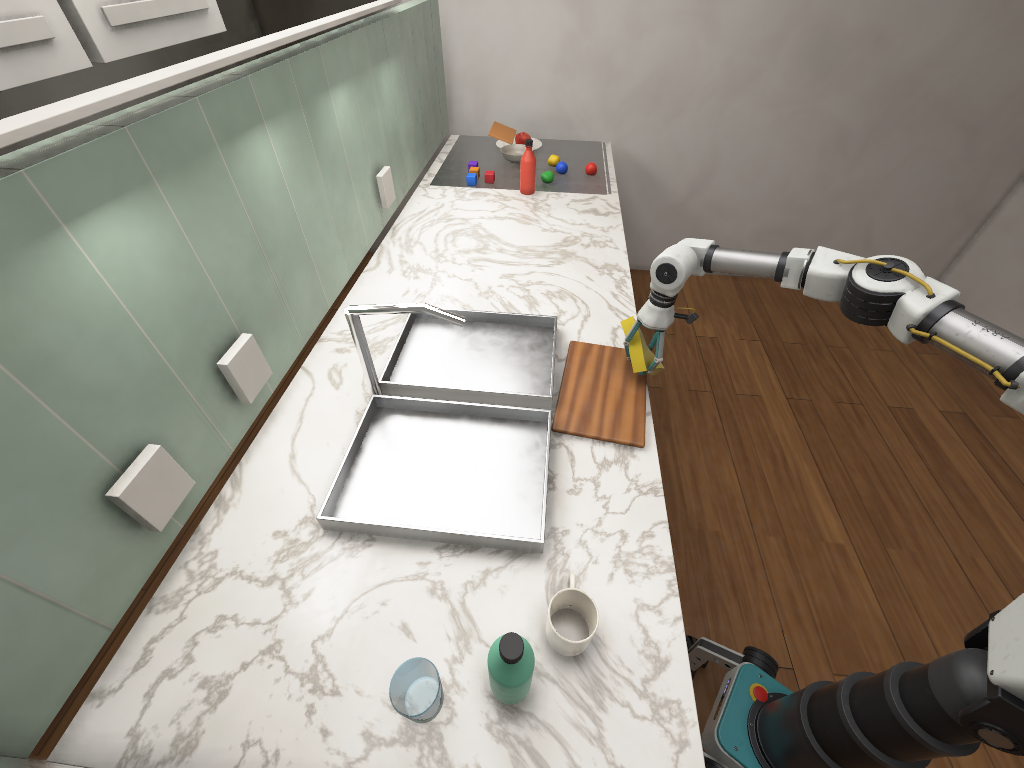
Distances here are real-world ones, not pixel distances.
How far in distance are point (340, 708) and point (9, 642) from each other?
17.32 inches

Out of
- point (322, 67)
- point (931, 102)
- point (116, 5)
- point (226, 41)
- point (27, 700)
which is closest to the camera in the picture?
point (27, 700)

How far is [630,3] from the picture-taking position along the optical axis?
2.223 meters

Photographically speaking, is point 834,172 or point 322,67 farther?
point 834,172

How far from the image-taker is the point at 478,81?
253.2 centimetres

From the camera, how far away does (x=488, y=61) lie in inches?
96.81

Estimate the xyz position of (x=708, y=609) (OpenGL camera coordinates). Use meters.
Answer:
(0.725, -0.832, -1.618)

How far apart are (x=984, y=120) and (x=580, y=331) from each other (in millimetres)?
2925

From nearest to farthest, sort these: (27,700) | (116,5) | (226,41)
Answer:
(27,700) → (116,5) → (226,41)

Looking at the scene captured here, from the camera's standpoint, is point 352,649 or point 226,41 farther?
point 226,41

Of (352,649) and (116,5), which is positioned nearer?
(352,649)

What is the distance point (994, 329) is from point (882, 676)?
589mm

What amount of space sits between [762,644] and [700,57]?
2.785 m

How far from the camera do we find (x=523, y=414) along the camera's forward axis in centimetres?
105.3

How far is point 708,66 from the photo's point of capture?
237.0 centimetres

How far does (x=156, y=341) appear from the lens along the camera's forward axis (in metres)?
0.760

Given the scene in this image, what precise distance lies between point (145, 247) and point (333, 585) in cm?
66.0

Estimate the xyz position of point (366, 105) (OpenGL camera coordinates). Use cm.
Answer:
(-49.4, 94.5, -148.8)

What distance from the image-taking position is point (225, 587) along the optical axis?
2.607 ft

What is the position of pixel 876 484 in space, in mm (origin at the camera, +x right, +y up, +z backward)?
(1660, -458, -1997)

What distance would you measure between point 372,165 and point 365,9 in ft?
1.474

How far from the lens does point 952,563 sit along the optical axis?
1746 millimetres

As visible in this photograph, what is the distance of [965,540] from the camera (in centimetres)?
181.4
